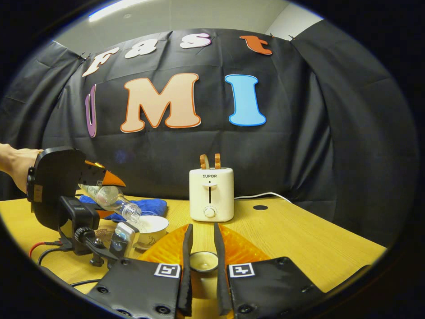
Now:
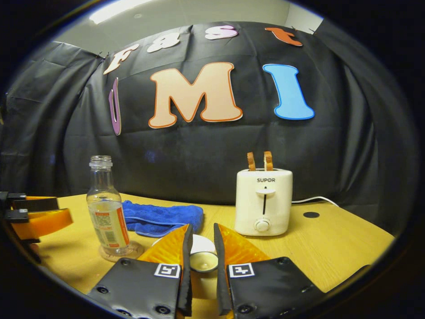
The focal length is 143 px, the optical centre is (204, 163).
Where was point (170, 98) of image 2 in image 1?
[140, 105]
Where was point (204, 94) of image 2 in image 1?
[169, 103]
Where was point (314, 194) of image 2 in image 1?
[265, 190]
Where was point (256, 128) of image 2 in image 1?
[212, 133]
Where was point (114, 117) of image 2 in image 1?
[89, 121]
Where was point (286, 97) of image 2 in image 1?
[241, 106]
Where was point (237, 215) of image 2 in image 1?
[191, 205]
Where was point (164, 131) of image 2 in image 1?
[134, 135]
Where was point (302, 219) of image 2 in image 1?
[251, 210]
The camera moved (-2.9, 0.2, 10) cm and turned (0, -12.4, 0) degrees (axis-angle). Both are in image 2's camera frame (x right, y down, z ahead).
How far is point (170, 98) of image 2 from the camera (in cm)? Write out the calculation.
In image 1: (140, 105)
Lens distortion: too large to triangulate
Estimated depth ≈ 56.2 cm
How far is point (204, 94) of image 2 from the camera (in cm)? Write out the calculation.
In image 1: (169, 103)
Lens distortion: too large to triangulate
Estimated depth ≈ 53.0 cm
